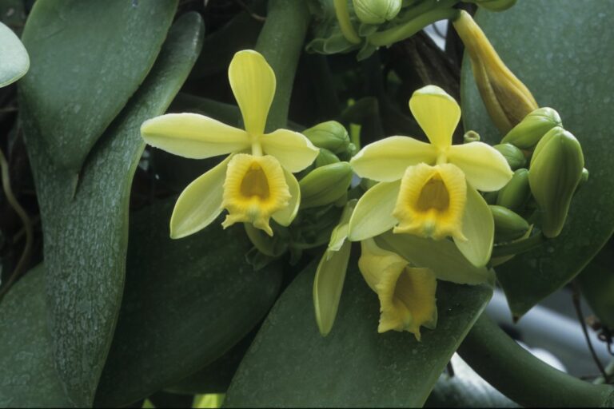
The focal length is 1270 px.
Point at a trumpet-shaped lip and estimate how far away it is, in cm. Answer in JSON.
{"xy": [399, 289], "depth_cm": 68.6}
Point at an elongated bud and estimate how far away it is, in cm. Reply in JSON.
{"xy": [493, 77], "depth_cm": 72.4}
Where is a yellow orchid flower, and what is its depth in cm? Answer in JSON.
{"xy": [248, 158], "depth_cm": 66.3}
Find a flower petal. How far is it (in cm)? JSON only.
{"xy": [436, 257], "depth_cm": 69.1}
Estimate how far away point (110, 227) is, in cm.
67.8
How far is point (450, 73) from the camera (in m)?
0.872
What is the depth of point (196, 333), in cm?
74.6
